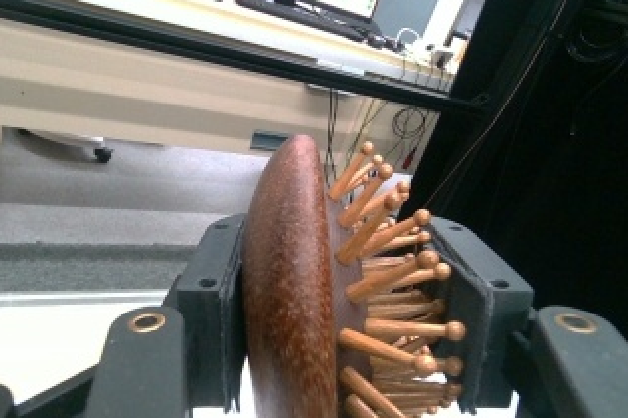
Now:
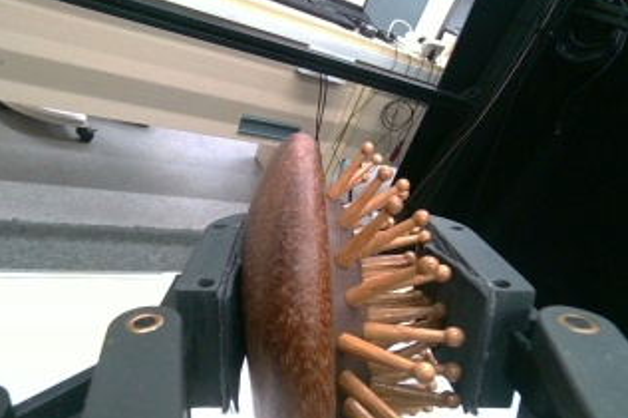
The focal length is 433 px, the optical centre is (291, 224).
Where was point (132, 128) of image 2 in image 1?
[148, 148]
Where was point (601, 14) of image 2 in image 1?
[611, 14]
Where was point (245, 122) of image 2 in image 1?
[258, 137]
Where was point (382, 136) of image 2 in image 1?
[394, 145]
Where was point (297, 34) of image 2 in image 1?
[305, 49]
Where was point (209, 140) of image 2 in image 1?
[223, 155]
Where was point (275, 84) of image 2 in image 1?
[285, 99]
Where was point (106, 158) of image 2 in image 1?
[123, 178]
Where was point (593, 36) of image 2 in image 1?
[604, 36]
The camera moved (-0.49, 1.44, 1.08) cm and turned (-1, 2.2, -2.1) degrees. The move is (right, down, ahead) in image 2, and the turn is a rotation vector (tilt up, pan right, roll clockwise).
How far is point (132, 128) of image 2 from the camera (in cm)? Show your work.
In image 1: (148, 148)
Lens distortion: small
With the camera's turn undone = (148, 148) rotated by (1, -2.2, 2.1) degrees = (132, 134)
Disparity in y = 134 − 128 = 6 px, too small to triangulate
Depth ≈ 191.0 cm
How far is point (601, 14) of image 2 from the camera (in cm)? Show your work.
In image 1: (611, 14)
Lens distortion: small
With the camera's turn undone = (611, 14) rotated by (1, -2.2, 2.1) degrees = (596, 22)
Disparity in y = 22 − 14 = 8 px, too small to triangulate
Depth ≈ 105.9 cm
